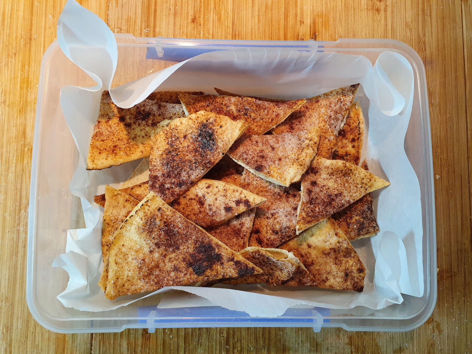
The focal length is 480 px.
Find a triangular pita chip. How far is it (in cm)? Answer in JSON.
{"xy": [166, 252], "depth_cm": 33.8}
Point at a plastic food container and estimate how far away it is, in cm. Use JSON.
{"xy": [145, 312], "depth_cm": 34.8}
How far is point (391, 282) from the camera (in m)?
0.348
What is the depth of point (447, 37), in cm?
38.4
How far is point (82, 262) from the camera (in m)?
0.347
